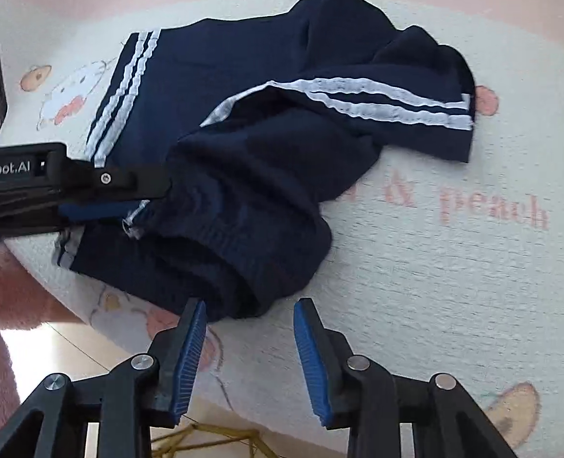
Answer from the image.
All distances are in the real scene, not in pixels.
Any idea how far the spot at pixel column 327, row 372 is from the spot at pixel column 165, row 405?
=> Somewhere around 0.048m.
Need depth of the spot at pixel column 415, row 187 from the camera.
=> The spot at pixel column 415, row 187 sits about 0.193m away.
Find the distance between the spot at pixel column 168, row 362 and the camera.
=> 0.088m from the camera.
What's the depth to the spot at pixel column 327, row 372?
=> Close to 0.080m.
Find the distance between the spot at pixel column 157, row 418 and the camera.
=> 0.070m or so.
